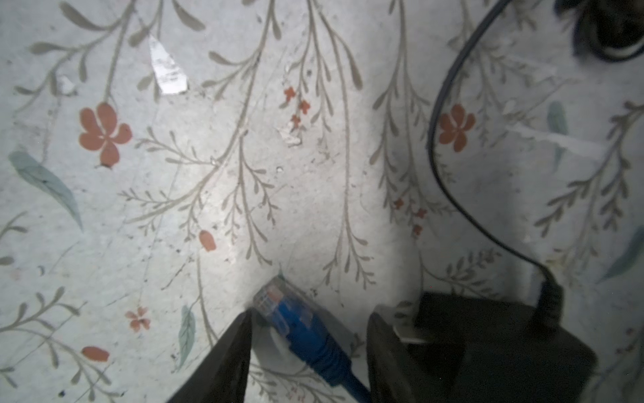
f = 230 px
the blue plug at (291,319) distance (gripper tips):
0.013 m
